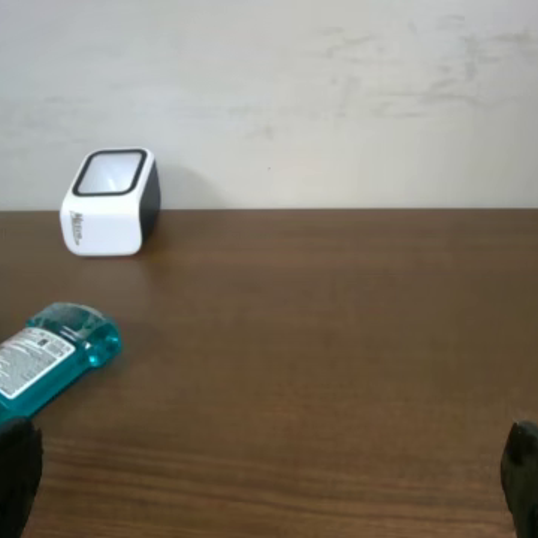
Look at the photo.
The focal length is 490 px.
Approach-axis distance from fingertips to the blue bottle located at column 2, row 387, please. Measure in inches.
7.1 in
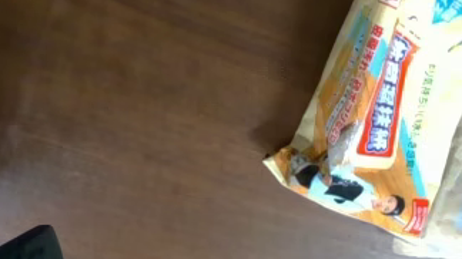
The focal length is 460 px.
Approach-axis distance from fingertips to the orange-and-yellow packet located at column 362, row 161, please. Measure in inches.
6.9 in
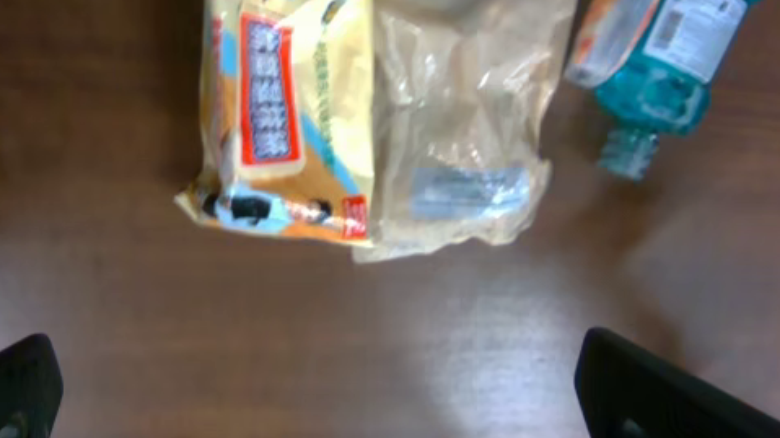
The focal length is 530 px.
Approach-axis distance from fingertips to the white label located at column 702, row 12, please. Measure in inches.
11.5 in
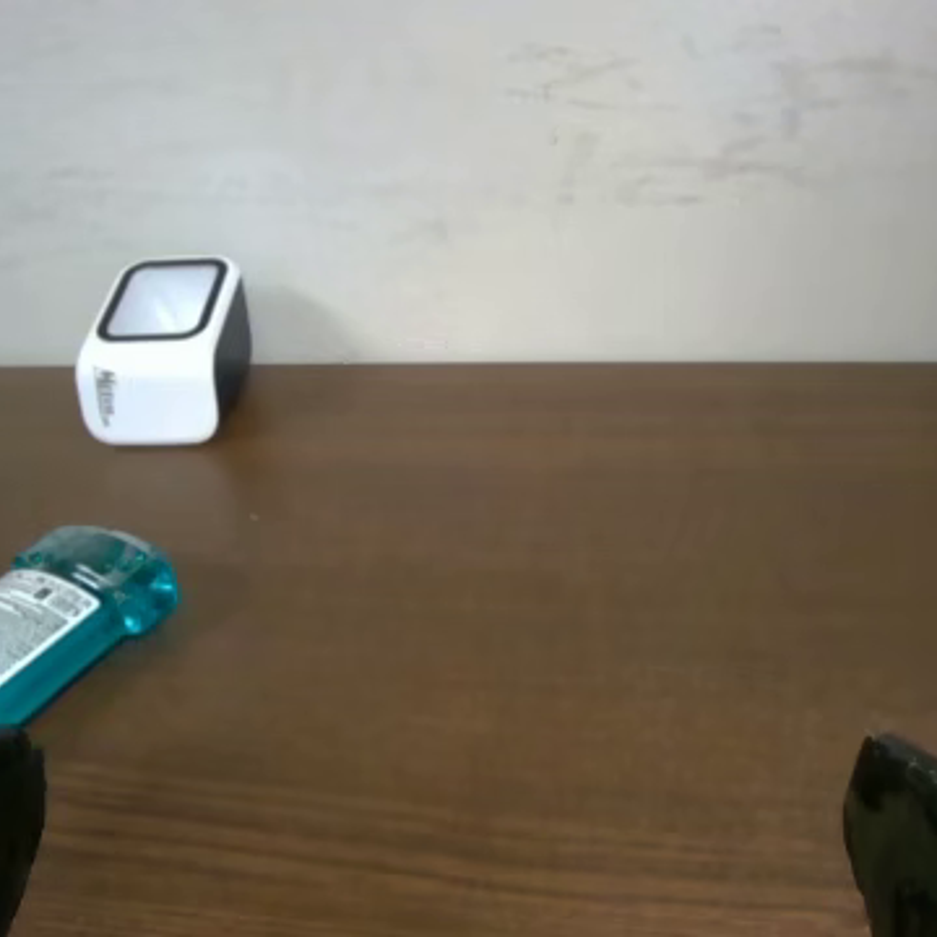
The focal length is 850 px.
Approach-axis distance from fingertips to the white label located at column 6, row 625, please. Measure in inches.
8.1 in
